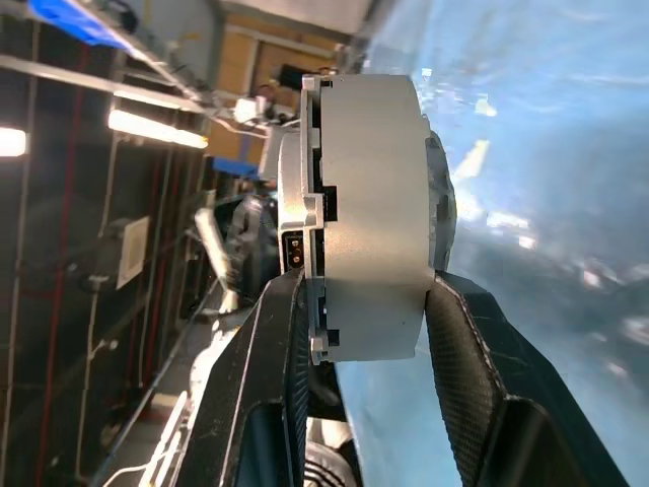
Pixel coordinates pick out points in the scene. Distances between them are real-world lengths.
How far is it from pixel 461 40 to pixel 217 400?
1.247 feet

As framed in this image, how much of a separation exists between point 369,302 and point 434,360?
0.76 inches

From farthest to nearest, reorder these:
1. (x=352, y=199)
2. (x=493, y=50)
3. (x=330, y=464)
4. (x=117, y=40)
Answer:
(x=330, y=464), (x=117, y=40), (x=493, y=50), (x=352, y=199)

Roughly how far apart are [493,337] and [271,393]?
3.8 cm

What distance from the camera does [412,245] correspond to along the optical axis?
3.55 inches

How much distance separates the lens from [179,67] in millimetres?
922

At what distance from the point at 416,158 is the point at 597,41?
14.6cm

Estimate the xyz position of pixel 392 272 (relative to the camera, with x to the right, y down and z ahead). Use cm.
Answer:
(1.7, 0.6, 9.1)

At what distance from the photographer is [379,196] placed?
91mm

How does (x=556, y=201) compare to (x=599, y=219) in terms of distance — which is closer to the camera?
(x=599, y=219)

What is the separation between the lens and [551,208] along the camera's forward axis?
7.07 inches

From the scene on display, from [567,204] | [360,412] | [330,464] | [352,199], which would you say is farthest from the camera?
[330,464]

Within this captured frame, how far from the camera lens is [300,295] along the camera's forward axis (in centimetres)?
8.7

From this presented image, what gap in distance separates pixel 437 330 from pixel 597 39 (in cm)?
17.1

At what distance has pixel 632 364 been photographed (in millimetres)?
130

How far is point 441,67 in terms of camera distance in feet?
1.27

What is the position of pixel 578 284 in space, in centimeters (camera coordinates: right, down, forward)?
(10.1, 1.5, 15.6)

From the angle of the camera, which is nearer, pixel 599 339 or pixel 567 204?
pixel 599 339

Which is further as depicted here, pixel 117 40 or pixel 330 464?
pixel 330 464

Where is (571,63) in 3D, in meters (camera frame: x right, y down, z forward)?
(0.120, -0.088, 0.189)

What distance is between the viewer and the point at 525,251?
0.19 metres

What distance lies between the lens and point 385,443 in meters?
0.31
